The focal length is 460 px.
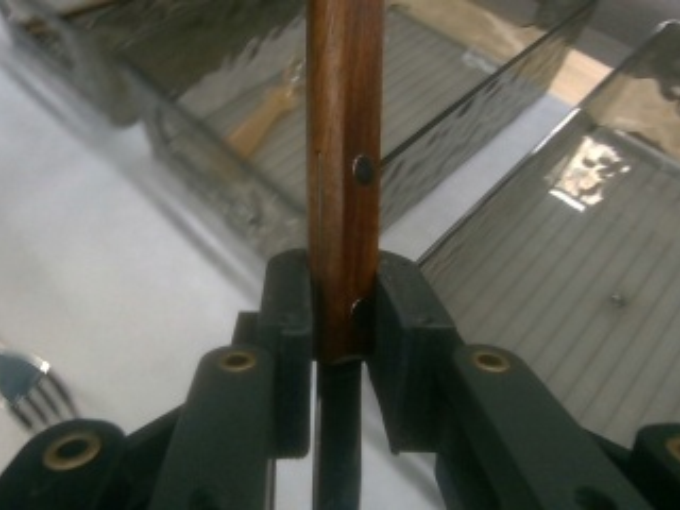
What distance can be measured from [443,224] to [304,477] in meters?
0.162

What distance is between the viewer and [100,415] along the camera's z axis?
0.208 metres

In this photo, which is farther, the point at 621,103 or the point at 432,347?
the point at 621,103

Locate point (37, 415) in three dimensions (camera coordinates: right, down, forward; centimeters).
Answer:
(-14.4, 7.6, 20.5)

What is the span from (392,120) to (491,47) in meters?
0.114

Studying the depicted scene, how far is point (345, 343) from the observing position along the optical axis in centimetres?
8.6

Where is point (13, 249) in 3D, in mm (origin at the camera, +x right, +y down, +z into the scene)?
(-188, -3, 248)

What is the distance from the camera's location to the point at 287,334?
0.073 meters

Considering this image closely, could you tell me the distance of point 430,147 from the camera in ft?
0.786

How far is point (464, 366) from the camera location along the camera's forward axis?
6.8cm

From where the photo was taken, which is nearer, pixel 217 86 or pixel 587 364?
pixel 587 364

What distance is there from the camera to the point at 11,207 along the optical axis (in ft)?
0.859

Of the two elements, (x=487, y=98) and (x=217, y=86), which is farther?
(x=217, y=86)

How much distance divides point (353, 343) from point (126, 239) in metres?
0.216

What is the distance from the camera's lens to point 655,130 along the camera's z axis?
1.062 ft

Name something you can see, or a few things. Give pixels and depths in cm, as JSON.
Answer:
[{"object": "fork", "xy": [15, 372], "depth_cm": 21.0}]

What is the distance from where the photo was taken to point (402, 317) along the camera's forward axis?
0.075 m

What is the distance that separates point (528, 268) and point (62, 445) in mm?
261
